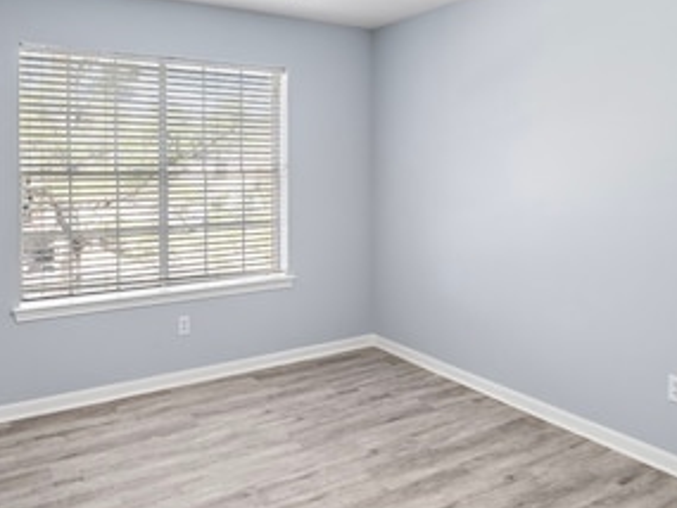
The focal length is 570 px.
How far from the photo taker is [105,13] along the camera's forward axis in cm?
317

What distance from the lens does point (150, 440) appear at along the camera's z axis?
313 centimetres

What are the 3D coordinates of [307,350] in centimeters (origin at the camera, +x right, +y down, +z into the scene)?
(-28, 68, 452)

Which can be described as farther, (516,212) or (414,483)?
(516,212)

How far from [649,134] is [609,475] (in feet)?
5.43

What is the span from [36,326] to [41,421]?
1.73 feet

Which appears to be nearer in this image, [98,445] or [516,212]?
[98,445]

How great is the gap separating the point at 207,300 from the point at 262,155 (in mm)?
1127

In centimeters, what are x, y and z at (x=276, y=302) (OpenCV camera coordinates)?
(-49, 32, 430)

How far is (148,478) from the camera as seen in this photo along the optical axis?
9.15ft

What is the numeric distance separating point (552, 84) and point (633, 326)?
136 centimetres

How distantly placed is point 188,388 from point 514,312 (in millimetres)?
2121

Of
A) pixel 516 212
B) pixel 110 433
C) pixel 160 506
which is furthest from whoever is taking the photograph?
pixel 516 212

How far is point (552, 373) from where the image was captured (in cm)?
371

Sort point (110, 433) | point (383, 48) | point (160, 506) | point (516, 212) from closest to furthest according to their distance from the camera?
point (160, 506), point (110, 433), point (516, 212), point (383, 48)

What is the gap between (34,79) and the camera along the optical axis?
120 inches

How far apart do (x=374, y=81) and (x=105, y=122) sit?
2.20 m

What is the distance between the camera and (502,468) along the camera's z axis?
3.15 meters

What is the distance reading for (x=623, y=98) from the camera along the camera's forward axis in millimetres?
3137

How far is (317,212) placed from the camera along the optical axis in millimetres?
4429

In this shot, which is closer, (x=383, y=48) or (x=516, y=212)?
(x=516, y=212)

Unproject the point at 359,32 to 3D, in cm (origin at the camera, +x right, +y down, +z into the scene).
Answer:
(15, -180, 442)

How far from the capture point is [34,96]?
3061mm
